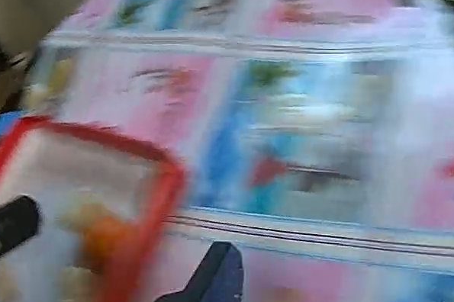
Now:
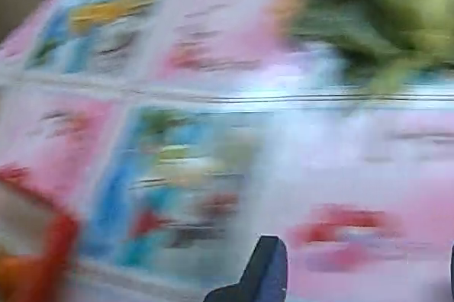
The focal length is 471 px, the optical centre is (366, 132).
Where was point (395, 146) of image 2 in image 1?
out of view
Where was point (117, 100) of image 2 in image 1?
[220, 54]
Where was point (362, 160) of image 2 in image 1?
out of view
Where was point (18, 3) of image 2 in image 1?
out of view
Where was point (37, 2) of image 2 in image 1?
out of view
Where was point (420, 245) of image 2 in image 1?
out of view
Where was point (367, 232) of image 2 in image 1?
out of view
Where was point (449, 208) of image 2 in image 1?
out of view
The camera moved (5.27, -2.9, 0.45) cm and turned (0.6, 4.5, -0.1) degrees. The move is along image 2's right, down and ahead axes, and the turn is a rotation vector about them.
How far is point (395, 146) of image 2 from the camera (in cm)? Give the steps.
Same point in image 1: out of view, so can't triangulate
Depth by eye ~ 24.8 cm
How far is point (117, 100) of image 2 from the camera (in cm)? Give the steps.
Same point in image 1: (220, 54)
Lens distortion: too large to triangulate
Depth by eye ~ 31.2 cm
